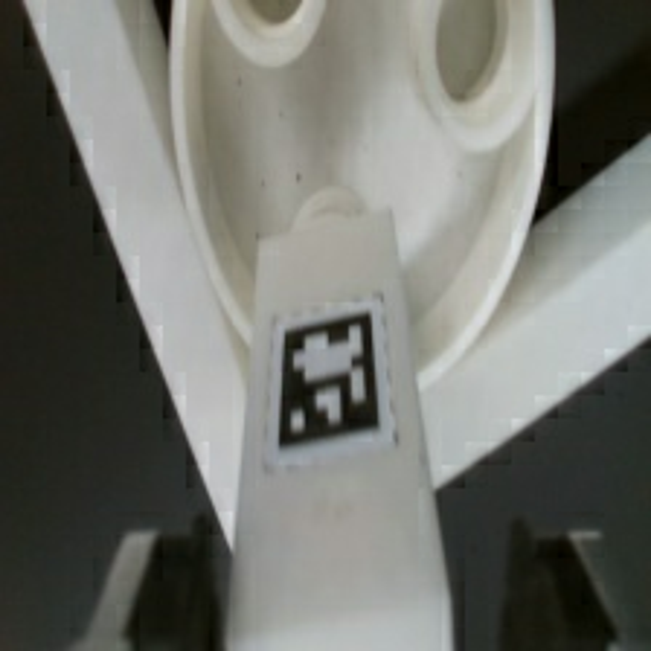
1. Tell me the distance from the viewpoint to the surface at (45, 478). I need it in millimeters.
In camera coordinates, the surface at (45, 478) has a depth of 177mm.
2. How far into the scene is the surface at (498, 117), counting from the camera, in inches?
The surface at (498, 117) is at a depth of 4.9in.
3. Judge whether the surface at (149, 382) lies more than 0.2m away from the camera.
nope
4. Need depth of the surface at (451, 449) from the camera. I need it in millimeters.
In this image, the depth of the surface at (451, 449) is roughly 145mm.
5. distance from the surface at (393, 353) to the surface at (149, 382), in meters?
Measured in 3D, the distance from the surface at (393, 353) to the surface at (149, 382) is 0.110m.
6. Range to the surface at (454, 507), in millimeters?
Looking through the camera, the surface at (454, 507) is about 187mm away.
